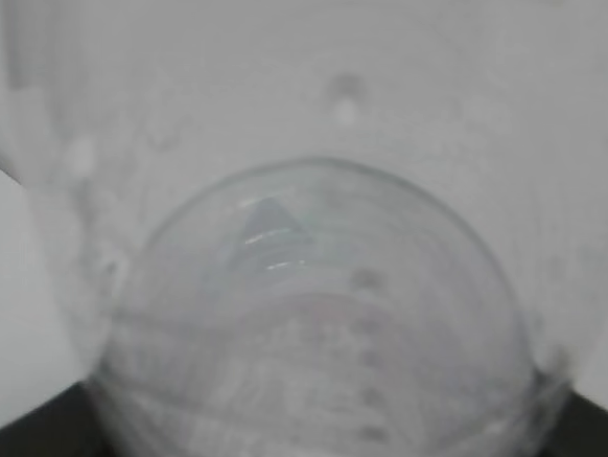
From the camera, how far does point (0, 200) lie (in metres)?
0.546

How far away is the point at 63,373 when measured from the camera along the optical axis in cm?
45.5

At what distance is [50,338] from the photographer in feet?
1.586

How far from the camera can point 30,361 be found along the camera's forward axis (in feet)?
1.497

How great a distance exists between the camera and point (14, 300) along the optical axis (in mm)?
506
